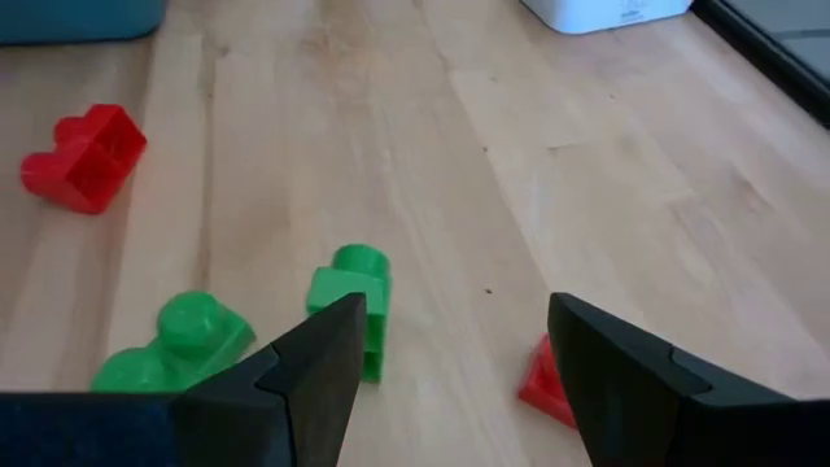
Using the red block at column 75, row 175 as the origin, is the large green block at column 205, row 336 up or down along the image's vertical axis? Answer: down
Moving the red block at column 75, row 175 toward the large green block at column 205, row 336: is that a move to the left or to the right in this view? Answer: right
